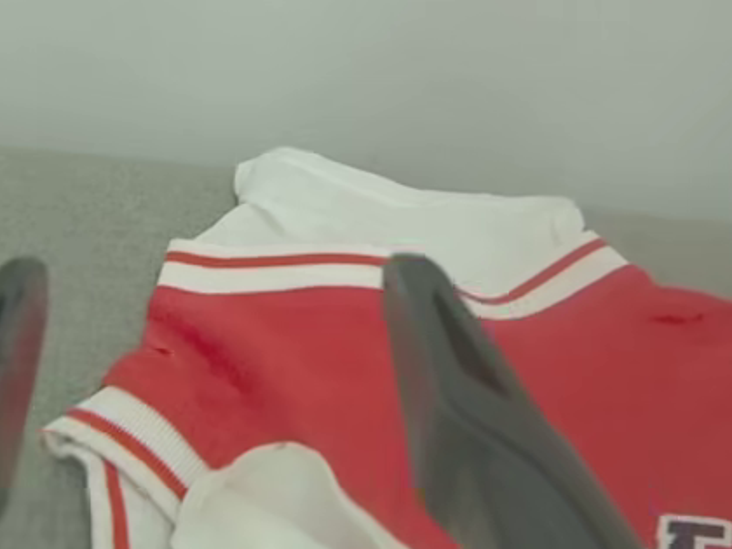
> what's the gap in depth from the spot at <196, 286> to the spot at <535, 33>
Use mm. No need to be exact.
220 millimetres.
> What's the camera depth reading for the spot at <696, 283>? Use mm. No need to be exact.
380 millimetres.
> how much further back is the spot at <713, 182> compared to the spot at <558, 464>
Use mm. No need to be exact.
475 millimetres.
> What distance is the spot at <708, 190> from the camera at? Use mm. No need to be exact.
555 millimetres.
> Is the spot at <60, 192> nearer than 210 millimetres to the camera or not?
No.
